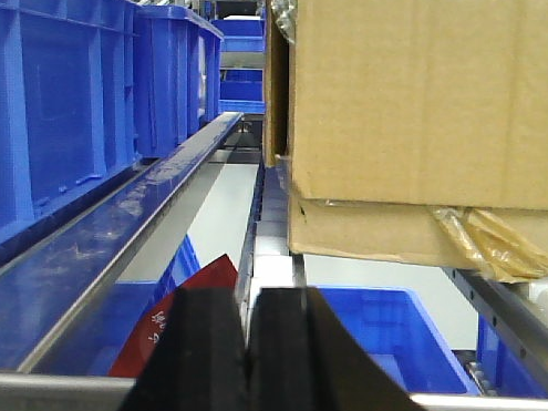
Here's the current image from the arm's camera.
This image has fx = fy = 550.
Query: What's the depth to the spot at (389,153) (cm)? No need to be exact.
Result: 30
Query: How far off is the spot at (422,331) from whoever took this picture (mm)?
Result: 1019
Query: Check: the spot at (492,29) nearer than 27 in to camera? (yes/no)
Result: Yes
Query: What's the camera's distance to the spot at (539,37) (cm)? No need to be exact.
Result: 28
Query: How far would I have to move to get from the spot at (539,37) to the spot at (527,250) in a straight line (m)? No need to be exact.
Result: 0.11
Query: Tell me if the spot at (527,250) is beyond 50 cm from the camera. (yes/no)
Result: No
